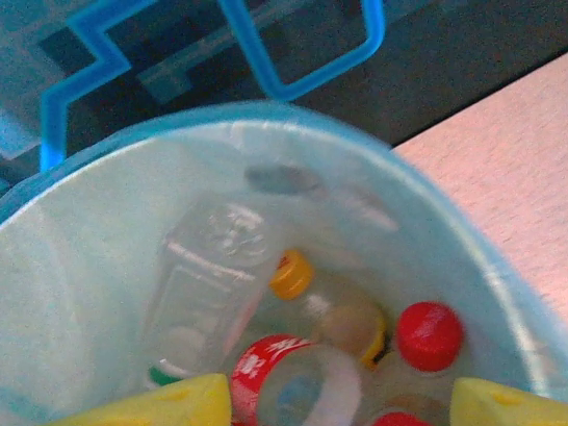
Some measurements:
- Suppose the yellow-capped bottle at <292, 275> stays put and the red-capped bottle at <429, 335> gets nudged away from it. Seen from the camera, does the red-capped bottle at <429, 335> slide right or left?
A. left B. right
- B
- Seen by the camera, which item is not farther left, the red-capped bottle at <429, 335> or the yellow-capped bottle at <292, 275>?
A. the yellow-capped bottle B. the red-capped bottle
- B
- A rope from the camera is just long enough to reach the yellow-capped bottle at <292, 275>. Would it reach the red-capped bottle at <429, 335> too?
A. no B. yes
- B
